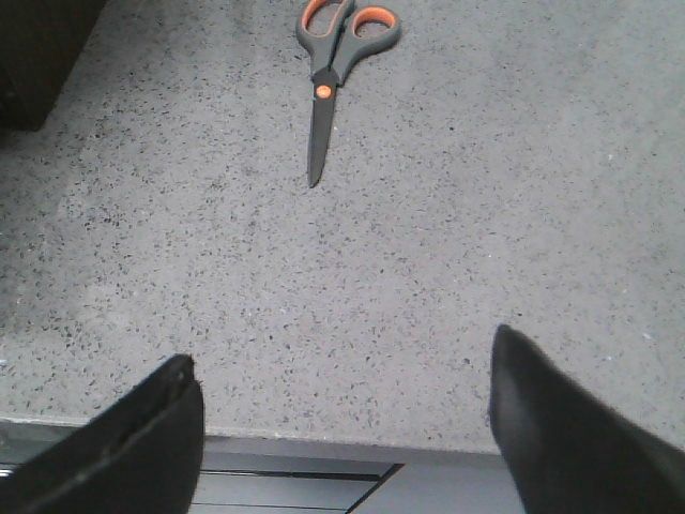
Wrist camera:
Estimate the distance from the camera to the spot at (252, 93). Answer in inches. Looking through the camera, the spot at (252, 93) is about 14.4 inches away.
Estimate the distance from the camera to the spot at (69, 373). Answer in inches. Looking through the camera, the spot at (69, 373) is about 10.0 inches away.
Estimate the distance from the camera to the spot at (152, 76). Answer in inches. Looking through the camera, the spot at (152, 76) is about 14.3 inches away.
Estimate the distance from the camera to the spot at (476, 338). Answer in inches. Looking through the camera, the spot at (476, 338) is about 11.4 inches away.
Estimate the distance from the camera to the spot at (55, 36). Answer in inches. Looking through the camera, the spot at (55, 36) is about 13.0 inches away.
Estimate the distance from the camera to the spot at (132, 226). Answer in inches. Looking through the camera, the spot at (132, 226) is about 11.8 inches away.
From where this photo was taken, how far away is the spot at (263, 453)? Answer in inches. In this image, the depth of the spot at (263, 453) is roughly 10.2 inches.
